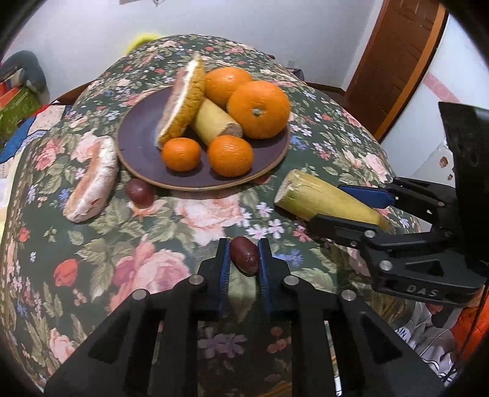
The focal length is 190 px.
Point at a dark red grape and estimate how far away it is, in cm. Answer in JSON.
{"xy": [243, 254], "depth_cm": 11.3}
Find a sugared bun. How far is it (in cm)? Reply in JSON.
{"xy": [95, 180], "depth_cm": 12.1}
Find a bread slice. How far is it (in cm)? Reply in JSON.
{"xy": [183, 100], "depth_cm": 14.5}
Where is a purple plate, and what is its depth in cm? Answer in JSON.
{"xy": [143, 158], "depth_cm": 15.8}
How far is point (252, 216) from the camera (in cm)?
14.6
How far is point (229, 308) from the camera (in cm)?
10.3
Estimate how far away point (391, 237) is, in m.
0.086
